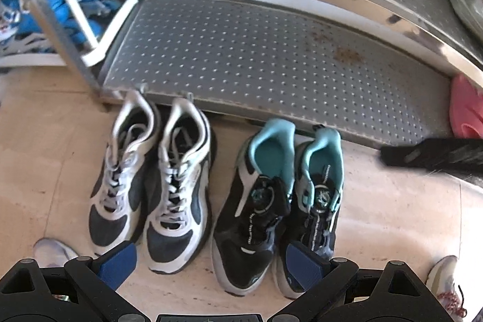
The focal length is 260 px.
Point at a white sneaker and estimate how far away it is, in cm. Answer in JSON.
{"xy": [179, 219], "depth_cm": 36.5}
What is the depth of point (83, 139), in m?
0.46
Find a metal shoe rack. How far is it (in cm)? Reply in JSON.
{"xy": [358, 50], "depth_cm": 45.6}
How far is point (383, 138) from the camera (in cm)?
41.0
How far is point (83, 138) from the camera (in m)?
0.46
